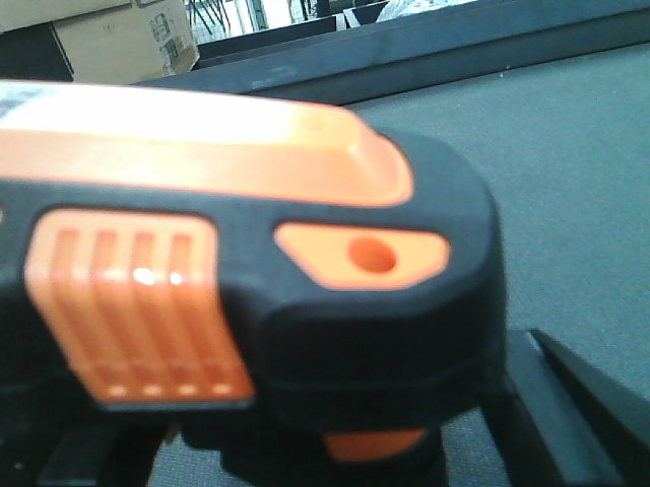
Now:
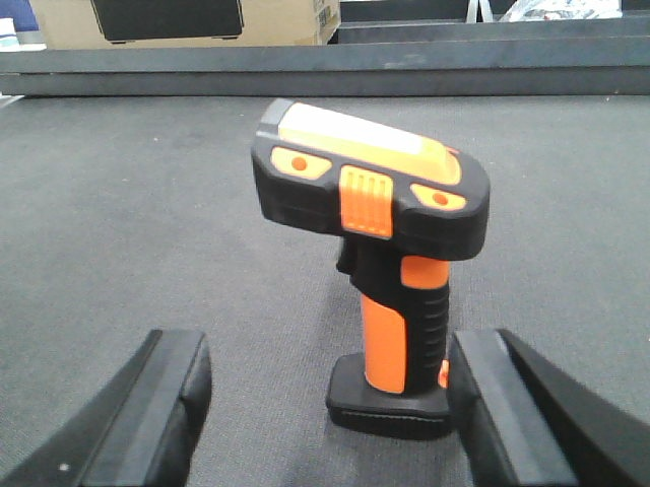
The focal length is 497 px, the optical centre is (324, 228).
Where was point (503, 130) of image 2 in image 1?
[400, 129]
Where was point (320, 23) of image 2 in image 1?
[169, 55]
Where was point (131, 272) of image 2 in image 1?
out of view
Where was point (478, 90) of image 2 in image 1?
[363, 94]
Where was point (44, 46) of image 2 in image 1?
out of view
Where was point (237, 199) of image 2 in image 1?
hidden
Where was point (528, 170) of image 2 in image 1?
hidden
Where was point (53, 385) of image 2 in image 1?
out of view
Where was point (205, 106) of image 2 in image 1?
hidden
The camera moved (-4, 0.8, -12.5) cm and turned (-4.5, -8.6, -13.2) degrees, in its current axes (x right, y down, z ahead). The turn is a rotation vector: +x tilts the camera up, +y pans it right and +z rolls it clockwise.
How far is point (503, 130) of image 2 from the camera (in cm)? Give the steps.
Same point in image 1: (400, 129)
Lens distortion: small
Without the rotation = (400, 129) rotated by (4.5, 8.6, 13.2) degrees = (507, 113)
Disparity in y = 113 − 130 = -17 px
Pixels from centre = 113 − 228 = -115 px
Depth = (focal length × move down − pixels from centre × move ahead) / disparity = (497 × 0.8 − (-115) × (-12.5)) / (-17) = (397.6 − 1437.5) / (-17) = -1039.9 / (-17) = 61.2 cm
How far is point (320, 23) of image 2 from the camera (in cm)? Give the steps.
Same point in image 1: (169, 55)
Lens distortion: small
Without the rotation = (169, 55) rotated by (4.5, 8.6, 13.2) degrees = (291, -7)
Disparity in y = -7 − 23 = -30 px
Pixels from centre = -7 − 228 = -235 px
Depth = (focal length × move down − pixels from centre × move ahead) / disparity = (497 × 0.8 − (-235) × (-12.5)) / (-30) = (397.6 − 2937.5) / (-30) = -2539.9 / (-30) = 84.7 cm
